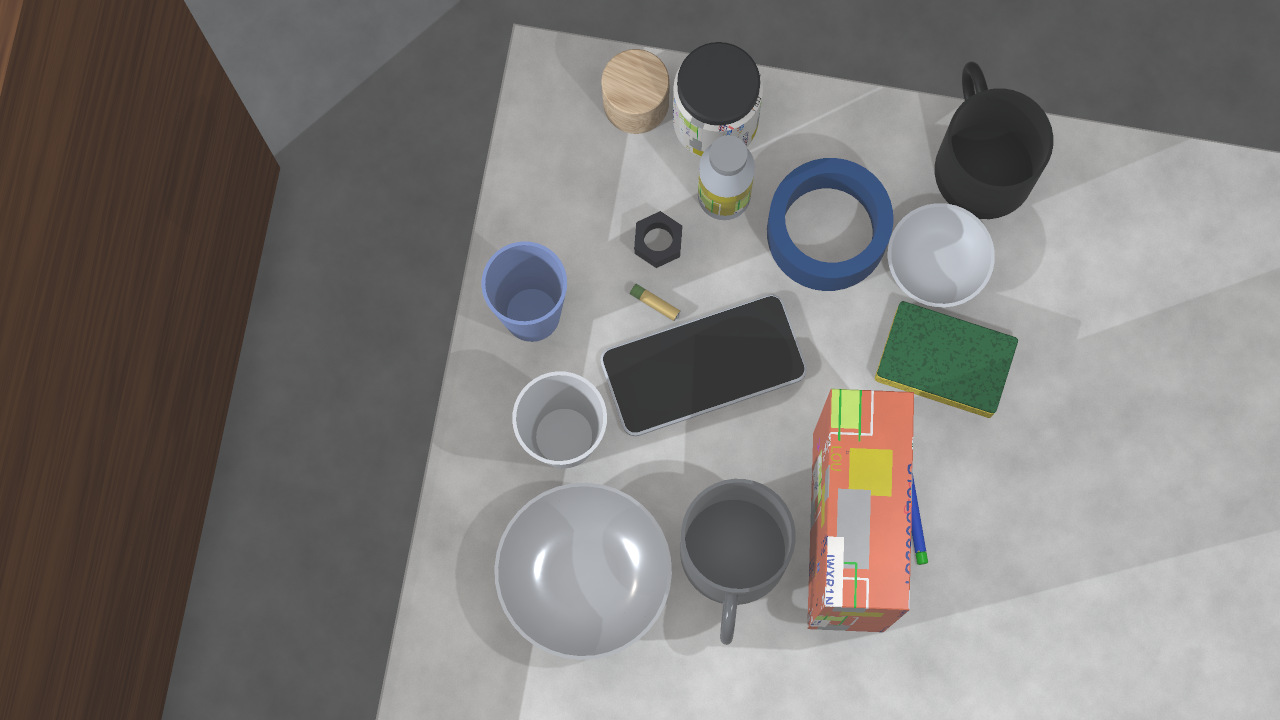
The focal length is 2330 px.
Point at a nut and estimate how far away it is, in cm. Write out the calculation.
Pixel: (658, 223)
Edge pixels: (656, 267), (660, 211)
Span in pixels = √((660 - 656)² + (267 - 211)²) = 56 px
Physical span ≈ 4.7 cm
Distance = focal length × physical span / span in pixels = 2330 × 4.7 / 56 = 195.6 cm
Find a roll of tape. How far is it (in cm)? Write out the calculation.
Pixel: (850, 184)
Edge pixels: (808, 287), (850, 161)
Span in pixels = √((850 - 808)² + (287 - 161)²) = 133 px
Physical span ≈ 10.9 cm
Distance = focal length × physical span / span in pixels = 2330 × 10.9 / 133 = 191.0 cm
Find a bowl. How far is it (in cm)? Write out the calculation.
Pixel: (583, 571)
Edge pixels: (520, 633), (645, 508)
Span in pixels = √((645 - 520)² + (633 - 508)²) = 177 px
Physical span ≈ 14.2 cm
Distance = focal length × physical span / span in pixels = 2330 × 14.2 / 177 = 186.9 cm
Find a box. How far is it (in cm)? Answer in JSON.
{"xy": [861, 511], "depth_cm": 170.7}
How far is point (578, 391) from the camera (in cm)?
187.0
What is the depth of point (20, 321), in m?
1.813
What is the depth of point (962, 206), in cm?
194.2
